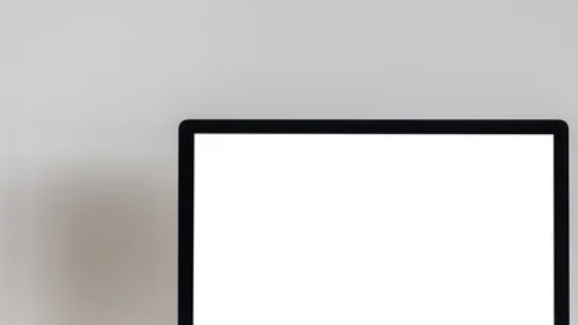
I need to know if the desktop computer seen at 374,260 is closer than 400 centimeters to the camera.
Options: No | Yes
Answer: Yes
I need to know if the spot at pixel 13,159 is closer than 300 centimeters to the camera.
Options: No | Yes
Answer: Yes
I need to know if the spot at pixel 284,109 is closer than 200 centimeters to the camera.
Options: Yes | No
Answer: No
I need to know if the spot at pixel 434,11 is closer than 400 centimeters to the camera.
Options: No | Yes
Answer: Yes
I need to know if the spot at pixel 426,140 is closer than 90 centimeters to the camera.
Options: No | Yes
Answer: No
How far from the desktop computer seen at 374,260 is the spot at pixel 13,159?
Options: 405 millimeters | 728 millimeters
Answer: 728 millimeters
